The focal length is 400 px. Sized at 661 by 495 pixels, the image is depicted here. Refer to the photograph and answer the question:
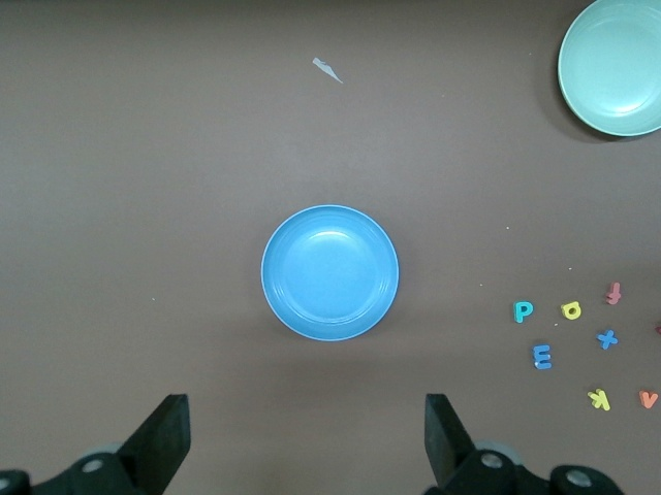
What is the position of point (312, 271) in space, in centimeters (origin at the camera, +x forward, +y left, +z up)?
(59.2, 3.1, -2.9)

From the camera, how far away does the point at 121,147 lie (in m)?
0.59

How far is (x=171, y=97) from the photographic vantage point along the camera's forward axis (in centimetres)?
58.5

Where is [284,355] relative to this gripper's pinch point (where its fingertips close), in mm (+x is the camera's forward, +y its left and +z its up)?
(444, 64, -95)

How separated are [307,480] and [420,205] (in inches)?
18.05

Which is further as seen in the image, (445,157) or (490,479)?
(445,157)

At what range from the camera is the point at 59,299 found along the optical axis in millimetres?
607

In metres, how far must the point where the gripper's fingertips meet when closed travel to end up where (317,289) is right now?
0.43

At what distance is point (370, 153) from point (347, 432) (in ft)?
1.40

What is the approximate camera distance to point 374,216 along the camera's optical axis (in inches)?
23.33

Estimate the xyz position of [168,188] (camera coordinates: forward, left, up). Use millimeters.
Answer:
(594, 245, 95)

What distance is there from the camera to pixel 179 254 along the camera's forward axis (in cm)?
60.0

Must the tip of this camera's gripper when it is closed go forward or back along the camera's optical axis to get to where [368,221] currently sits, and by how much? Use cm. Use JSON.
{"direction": "forward", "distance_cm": 40.6}

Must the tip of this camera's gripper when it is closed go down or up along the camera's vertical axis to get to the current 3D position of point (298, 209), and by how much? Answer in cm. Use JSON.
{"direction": "up", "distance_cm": 12.5}

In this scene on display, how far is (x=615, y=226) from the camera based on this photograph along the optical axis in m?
0.59

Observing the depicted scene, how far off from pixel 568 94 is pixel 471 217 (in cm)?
21.7

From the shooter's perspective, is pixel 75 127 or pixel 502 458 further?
pixel 75 127

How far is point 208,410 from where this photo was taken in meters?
0.61

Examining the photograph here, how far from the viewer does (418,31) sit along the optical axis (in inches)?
22.63

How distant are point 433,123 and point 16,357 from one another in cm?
72.8

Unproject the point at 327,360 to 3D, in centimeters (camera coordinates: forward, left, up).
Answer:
(60.8, 0.9, -16.5)

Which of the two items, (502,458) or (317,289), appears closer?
(502,458)

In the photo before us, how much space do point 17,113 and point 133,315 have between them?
0.34 meters

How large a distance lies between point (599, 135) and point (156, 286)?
695mm

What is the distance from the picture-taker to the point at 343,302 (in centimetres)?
59.4
